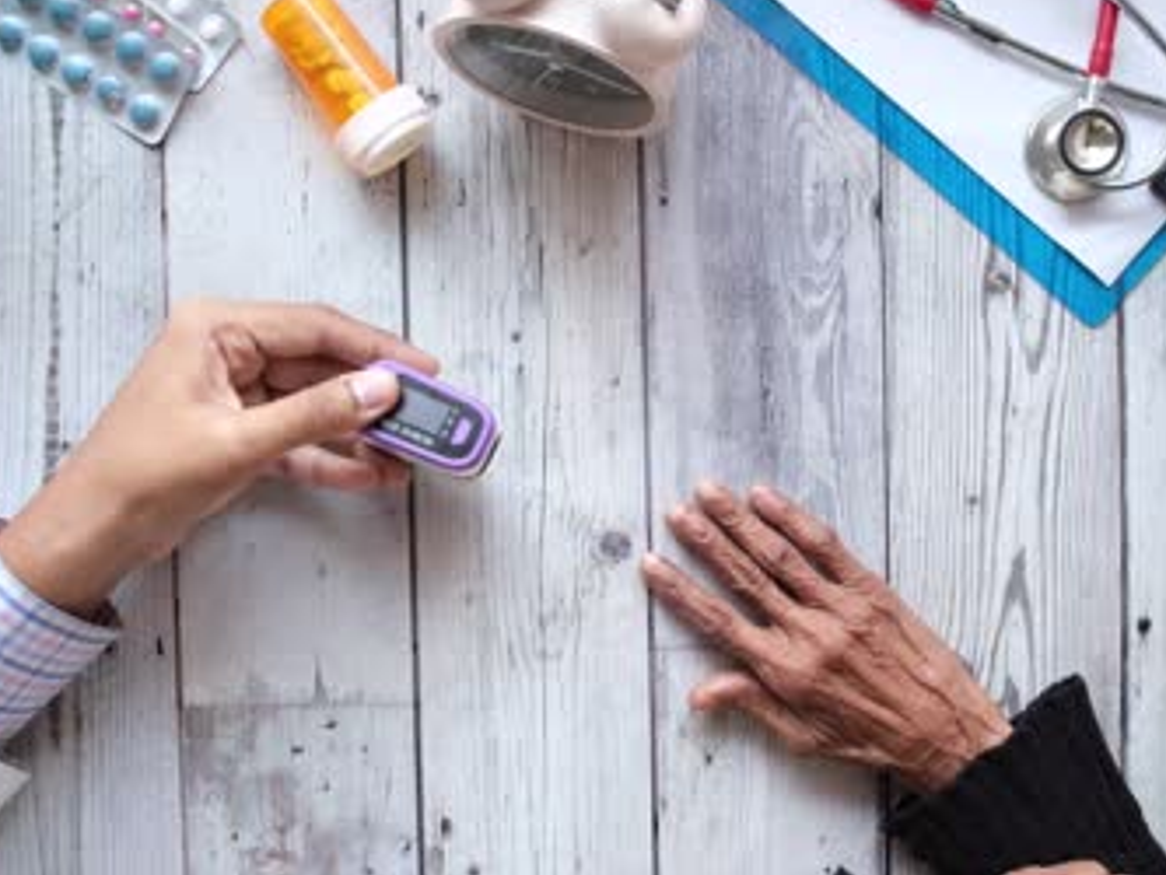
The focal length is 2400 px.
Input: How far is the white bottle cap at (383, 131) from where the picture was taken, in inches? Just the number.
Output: 37.4
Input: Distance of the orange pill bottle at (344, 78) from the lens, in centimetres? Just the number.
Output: 96.3
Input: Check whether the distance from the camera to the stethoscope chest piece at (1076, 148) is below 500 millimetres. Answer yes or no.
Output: no
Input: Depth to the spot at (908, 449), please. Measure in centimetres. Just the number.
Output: 101.9
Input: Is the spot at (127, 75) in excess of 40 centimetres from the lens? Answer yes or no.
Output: yes
